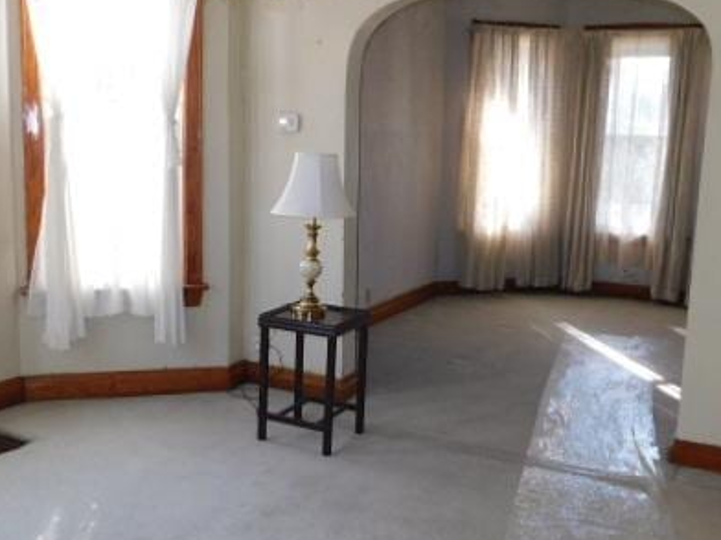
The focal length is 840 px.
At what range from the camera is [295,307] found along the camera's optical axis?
13.3 ft

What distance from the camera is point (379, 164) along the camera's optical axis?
657 centimetres

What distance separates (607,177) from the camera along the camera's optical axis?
7.77 meters

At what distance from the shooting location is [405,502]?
343cm

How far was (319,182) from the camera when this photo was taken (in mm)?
3843

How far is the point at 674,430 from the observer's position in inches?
173

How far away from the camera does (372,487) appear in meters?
3.56

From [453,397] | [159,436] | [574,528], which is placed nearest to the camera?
[574,528]

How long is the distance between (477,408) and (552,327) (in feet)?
7.23

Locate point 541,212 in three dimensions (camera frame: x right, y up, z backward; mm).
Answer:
(1664, 534, -7888)

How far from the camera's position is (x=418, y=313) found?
23.2 ft

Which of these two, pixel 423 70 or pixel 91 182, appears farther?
pixel 423 70

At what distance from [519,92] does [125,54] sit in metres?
4.34

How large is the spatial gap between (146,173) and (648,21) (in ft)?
17.0

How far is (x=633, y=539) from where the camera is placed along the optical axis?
321 cm

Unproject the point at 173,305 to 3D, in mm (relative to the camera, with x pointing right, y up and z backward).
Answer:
(-988, -190, -4417)

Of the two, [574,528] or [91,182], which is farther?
[91,182]

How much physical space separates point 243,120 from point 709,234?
8.01 ft

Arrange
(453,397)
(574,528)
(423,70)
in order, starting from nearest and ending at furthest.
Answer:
1. (574,528)
2. (453,397)
3. (423,70)

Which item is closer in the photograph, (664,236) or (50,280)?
(50,280)

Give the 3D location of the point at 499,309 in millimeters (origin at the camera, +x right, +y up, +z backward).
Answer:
(1178, -337, -7271)

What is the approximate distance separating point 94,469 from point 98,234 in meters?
1.27

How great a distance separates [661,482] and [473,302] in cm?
385
